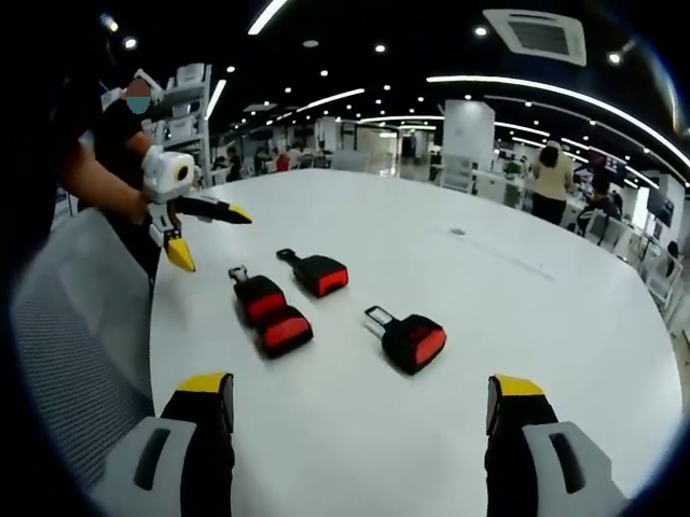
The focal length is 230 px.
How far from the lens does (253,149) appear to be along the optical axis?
5488 mm

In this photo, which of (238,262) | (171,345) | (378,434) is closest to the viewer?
(378,434)

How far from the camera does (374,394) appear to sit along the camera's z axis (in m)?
0.17

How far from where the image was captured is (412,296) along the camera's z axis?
0.966 ft

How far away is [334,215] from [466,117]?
529.0 centimetres

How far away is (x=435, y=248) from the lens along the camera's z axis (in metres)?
0.43

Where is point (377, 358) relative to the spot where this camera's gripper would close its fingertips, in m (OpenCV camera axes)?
(0.020, 0.027, 0.083)

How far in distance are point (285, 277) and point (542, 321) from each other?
389 mm

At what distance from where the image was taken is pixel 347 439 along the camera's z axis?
0.14 meters

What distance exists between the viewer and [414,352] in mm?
183

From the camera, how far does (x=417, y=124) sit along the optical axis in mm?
5370

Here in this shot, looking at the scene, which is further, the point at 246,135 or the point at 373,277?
the point at 246,135

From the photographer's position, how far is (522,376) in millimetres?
168

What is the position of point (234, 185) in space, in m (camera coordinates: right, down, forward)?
(-0.744, -0.512, 1.235)

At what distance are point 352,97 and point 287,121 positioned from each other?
2.03 m

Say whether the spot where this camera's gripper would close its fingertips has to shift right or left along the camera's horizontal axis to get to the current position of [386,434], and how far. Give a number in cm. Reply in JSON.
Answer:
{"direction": "right", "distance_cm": 2.2}

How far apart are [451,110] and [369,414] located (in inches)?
229.01

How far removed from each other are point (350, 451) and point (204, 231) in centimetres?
61.9

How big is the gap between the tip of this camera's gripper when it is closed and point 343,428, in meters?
0.07

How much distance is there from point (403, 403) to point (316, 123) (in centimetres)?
710.5

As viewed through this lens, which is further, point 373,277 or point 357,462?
point 373,277

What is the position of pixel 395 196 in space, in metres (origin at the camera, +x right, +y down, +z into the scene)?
(0.161, -0.268, 0.831)

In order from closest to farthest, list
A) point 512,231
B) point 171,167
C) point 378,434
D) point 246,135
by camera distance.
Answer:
1. point 378,434
2. point 171,167
3. point 512,231
4. point 246,135

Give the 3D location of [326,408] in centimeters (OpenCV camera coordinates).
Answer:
(-2.2, 11.6, 16.1)

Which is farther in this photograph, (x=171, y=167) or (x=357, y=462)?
(x=171, y=167)

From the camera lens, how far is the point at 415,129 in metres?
5.48

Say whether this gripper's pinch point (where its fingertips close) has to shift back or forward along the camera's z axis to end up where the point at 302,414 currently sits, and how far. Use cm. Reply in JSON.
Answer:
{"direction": "forward", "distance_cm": 2.9}
